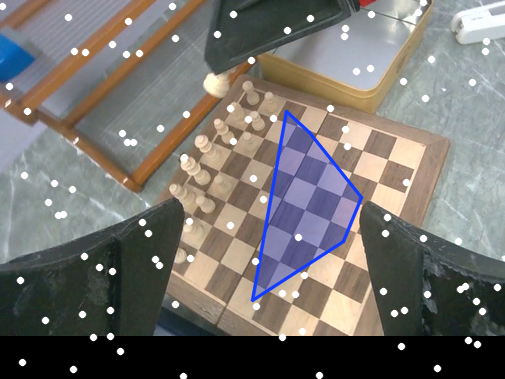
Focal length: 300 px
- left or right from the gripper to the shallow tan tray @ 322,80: right
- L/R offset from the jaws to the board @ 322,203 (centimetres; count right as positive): 5.0
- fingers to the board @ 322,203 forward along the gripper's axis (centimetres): 10.2
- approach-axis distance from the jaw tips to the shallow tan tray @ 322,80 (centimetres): 23.9
